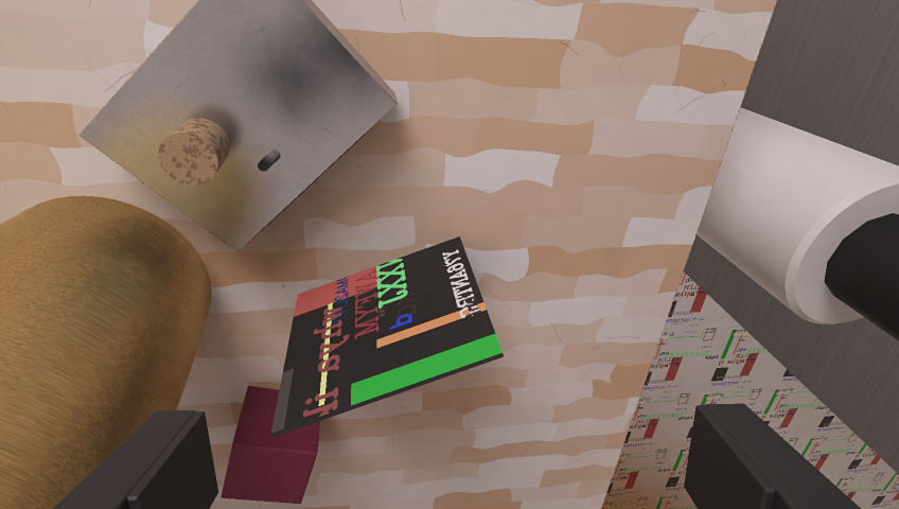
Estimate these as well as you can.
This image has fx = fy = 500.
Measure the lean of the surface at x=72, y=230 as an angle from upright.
3°

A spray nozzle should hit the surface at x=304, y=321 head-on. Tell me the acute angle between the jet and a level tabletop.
0°

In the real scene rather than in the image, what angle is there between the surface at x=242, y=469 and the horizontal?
0°

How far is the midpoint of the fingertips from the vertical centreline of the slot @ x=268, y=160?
2 inches

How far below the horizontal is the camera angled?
59°

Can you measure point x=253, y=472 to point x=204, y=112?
7 inches

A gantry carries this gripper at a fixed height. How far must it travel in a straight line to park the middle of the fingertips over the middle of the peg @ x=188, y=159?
3 inches

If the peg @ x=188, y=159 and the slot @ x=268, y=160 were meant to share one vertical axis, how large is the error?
1 inch

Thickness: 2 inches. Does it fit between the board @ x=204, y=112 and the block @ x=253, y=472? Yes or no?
yes

